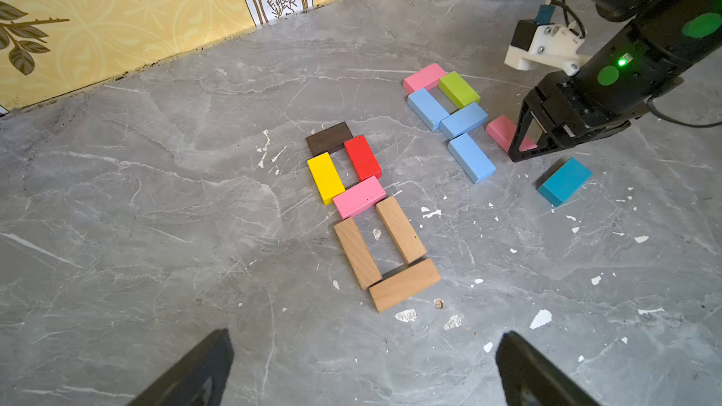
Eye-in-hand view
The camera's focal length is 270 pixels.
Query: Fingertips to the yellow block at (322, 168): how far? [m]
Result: approximately 0.271 m
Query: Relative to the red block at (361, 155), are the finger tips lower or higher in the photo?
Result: lower
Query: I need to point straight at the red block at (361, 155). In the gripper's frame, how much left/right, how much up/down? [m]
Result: right by 0.003 m and down by 0.035 m
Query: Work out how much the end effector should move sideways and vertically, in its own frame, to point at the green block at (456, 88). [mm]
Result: right by 140 mm and up by 31 mm
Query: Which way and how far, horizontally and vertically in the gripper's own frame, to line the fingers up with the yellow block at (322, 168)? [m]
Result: left by 0.046 m and down by 0.048 m
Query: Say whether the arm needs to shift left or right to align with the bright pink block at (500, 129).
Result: right
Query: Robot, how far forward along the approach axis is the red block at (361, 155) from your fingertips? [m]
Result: approximately 0.275 m
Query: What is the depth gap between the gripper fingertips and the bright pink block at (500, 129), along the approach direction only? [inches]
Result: approximately 11.7 in
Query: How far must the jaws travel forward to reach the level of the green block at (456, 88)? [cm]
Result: approximately 35.2 cm
